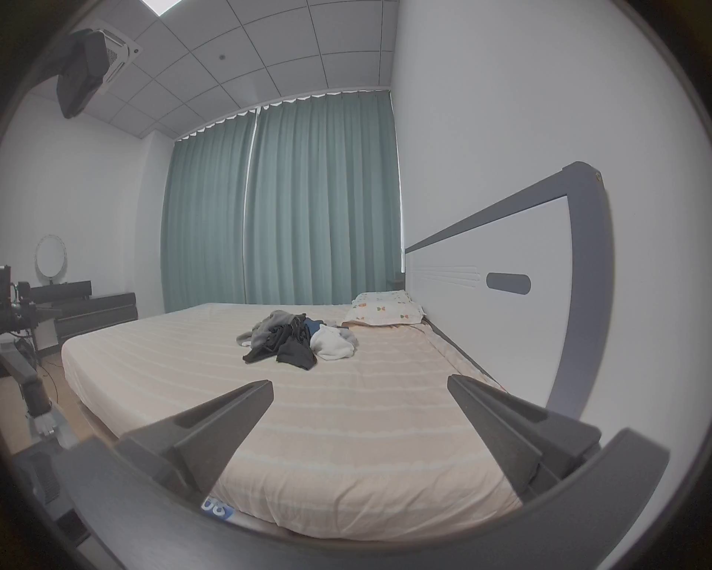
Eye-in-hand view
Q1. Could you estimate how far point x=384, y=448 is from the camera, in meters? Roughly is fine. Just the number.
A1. 0.26

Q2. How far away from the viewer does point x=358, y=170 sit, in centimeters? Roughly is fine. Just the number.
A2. 182

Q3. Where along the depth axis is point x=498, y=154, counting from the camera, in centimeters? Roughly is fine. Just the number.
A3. 33

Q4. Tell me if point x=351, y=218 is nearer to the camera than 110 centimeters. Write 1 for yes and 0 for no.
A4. 0

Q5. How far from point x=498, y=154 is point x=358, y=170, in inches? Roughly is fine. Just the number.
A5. 69

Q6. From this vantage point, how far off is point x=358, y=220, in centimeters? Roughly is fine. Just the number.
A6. 188

